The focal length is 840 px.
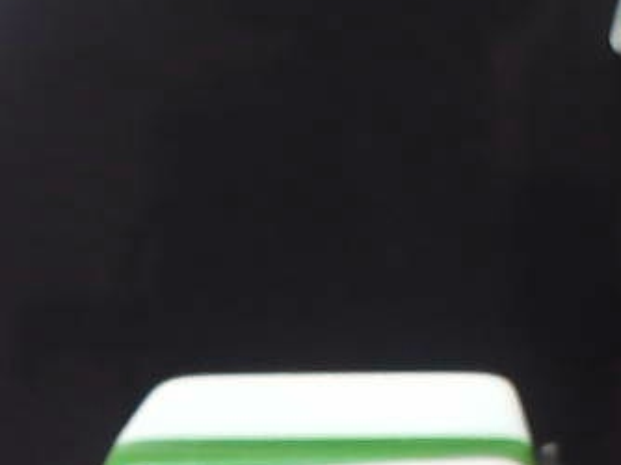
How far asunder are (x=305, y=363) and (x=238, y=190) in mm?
50

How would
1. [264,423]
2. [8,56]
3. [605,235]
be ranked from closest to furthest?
[264,423]
[605,235]
[8,56]

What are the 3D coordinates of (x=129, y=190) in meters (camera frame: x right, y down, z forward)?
(-0.049, -0.012, 0.240)

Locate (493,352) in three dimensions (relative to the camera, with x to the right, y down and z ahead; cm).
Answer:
(4.9, 3.2, 22.6)

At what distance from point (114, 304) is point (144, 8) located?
0.273ft

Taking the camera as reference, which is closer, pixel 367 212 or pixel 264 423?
pixel 264 423

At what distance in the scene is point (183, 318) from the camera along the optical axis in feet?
0.772

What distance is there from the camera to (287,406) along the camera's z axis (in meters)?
0.096

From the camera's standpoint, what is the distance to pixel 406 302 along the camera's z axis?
230 mm

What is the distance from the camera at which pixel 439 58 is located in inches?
9.23

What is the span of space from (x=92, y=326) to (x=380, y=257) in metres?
0.078

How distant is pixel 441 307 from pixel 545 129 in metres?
0.058

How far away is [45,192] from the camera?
0.795 ft

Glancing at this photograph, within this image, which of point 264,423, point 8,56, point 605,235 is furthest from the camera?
point 8,56

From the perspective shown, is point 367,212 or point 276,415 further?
point 367,212

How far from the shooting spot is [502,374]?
0.739 ft

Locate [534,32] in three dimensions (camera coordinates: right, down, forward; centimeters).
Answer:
(6.4, -5.7, 23.3)

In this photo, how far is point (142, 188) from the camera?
9.43 inches

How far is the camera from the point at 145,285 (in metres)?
0.237

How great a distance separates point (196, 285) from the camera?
23.6cm

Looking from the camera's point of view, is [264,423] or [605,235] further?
[605,235]

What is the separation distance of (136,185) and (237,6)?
0.058 m
